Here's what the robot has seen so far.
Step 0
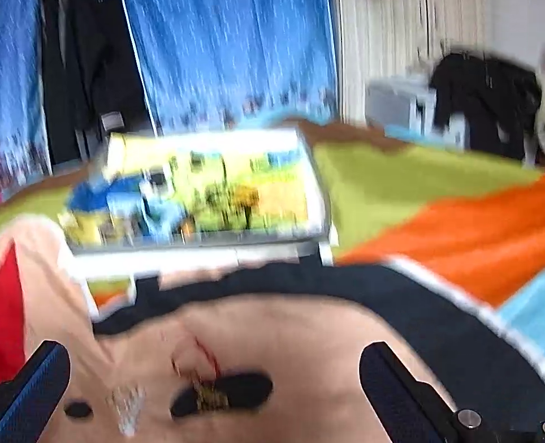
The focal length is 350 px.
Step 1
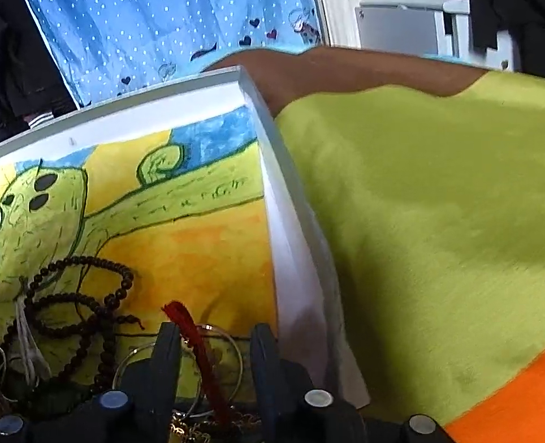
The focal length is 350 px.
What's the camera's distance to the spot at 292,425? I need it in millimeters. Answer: The spot at 292,425 sits about 71 mm away.
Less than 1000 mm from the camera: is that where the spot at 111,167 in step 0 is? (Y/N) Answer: Y.
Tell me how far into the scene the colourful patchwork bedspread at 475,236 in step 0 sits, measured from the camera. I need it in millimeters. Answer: It's about 366 mm away.
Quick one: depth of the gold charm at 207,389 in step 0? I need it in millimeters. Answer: Depth: 317 mm.
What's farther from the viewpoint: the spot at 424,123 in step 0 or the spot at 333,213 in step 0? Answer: The spot at 424,123 in step 0 is more distant.
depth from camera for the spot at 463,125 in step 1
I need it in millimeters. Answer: Roughly 213 mm.
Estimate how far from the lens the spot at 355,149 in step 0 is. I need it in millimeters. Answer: Around 593 mm.
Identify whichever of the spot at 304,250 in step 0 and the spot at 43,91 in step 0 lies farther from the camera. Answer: The more distant is the spot at 43,91 in step 0.
